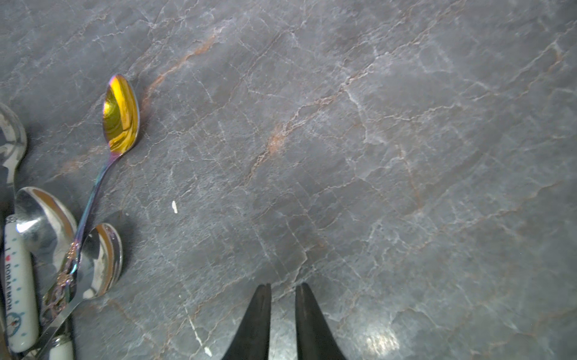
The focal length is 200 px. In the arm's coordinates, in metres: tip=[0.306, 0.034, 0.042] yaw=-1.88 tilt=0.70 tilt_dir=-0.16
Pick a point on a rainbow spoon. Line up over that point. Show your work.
Rainbow spoon: at (120, 115)
Going straight down, the gripper lands at: (291, 277)
Gap right in the image ~ -0.123 m
Gap up in the image ~ 0.101 m
Image right, in the arm's axes = (cos(yaw), sin(yaw)) = (cos(-1.88), sin(-1.88)) = (-0.304, -0.953)
Image up, in the arm's axes = (-sin(yaw), cos(yaw)) = (0.953, -0.304)
Move = gap right * image right + gap up * image up = -0.123 * (-0.304, -0.953) + 0.101 * (0.953, -0.304) = (0.134, 0.087) m
Target = tip + move = (0.306, 0.034) + (0.134, 0.087) = (0.440, 0.121) m
Length of the move = sqrt(0.134**2 + 0.087**2) = 0.160 m
Already lined up (within 0.02 m)? 0.160 >= 0.02, so no
